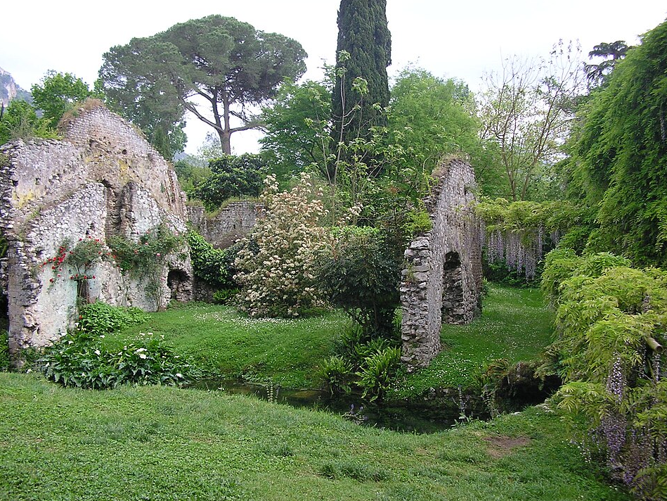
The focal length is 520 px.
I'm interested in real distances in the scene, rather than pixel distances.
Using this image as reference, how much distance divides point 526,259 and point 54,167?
48.1ft

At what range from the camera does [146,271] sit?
594 inches

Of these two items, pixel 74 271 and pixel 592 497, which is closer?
pixel 592 497

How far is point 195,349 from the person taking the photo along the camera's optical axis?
11.8 meters

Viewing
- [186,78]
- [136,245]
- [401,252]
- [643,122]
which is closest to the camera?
[643,122]

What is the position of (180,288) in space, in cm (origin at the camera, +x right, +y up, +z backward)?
(-482, -119, -1657)

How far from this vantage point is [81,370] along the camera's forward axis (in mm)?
9893

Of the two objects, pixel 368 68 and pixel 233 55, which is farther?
pixel 233 55

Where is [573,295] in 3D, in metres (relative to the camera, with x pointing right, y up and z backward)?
(2.79, -0.53, -6.09)

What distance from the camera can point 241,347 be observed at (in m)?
12.0

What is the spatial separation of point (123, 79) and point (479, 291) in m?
24.7

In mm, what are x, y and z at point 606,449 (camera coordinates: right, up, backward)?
(3054, -2231, -5865)

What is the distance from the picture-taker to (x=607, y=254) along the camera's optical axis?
23.7 feet

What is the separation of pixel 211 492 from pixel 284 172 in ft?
72.3

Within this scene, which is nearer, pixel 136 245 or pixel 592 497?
pixel 592 497

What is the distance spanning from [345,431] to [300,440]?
0.86 meters

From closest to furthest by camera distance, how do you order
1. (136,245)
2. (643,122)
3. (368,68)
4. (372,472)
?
(372,472) < (643,122) < (136,245) < (368,68)

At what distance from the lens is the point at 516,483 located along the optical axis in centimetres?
548

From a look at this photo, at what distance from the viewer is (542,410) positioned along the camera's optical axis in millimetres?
7861

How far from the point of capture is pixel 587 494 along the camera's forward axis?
5.16m

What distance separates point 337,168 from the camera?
2048 centimetres

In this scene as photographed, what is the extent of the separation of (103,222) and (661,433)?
1317 cm

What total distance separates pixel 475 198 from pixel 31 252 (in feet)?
37.2
